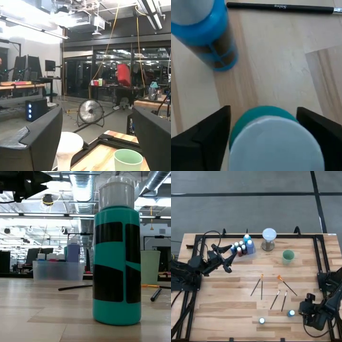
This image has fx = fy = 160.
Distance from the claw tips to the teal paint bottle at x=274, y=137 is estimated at 0.06 meters.
